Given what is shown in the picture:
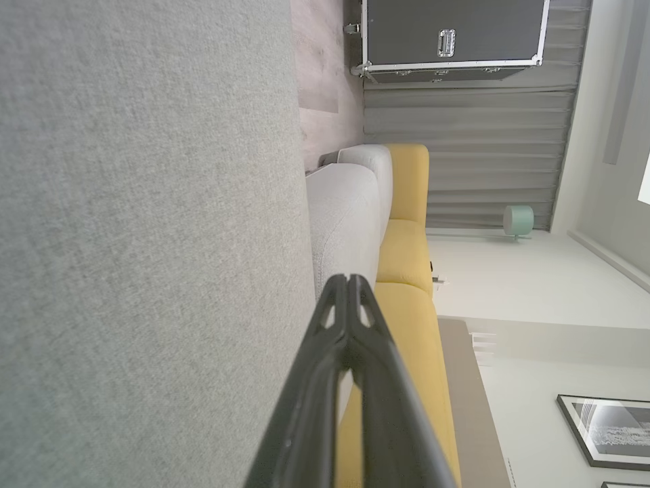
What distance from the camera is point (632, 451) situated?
4.164 feet

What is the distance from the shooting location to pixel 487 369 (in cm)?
185.0

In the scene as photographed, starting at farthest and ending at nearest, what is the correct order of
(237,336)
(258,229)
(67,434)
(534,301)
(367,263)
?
(534,301), (367,263), (258,229), (237,336), (67,434)

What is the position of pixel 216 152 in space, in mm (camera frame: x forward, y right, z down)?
(195, -62, -52)

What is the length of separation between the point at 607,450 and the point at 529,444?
1.051 ft

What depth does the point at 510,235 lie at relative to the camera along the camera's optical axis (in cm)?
300.0

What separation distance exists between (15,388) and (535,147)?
3.862 m

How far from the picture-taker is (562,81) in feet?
9.554

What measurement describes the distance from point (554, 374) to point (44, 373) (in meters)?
2.287

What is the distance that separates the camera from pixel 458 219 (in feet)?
11.560

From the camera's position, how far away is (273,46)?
280mm

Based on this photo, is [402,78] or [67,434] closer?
[67,434]

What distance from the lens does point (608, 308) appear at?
6.260ft

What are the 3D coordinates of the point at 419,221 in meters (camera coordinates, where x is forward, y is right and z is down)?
(2.750, 0.796, -0.185)

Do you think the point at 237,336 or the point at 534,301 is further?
the point at 534,301

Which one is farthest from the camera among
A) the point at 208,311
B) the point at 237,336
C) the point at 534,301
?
the point at 534,301

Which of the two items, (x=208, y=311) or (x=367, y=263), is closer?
(x=208, y=311)

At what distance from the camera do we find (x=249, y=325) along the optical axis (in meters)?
0.234

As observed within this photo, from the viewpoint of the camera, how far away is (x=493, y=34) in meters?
2.029

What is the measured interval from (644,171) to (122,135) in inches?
135.07

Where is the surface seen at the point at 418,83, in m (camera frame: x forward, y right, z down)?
(3.186, 0.901, -1.553)

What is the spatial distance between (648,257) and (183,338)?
3.256 meters

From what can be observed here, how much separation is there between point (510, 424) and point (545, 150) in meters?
2.741
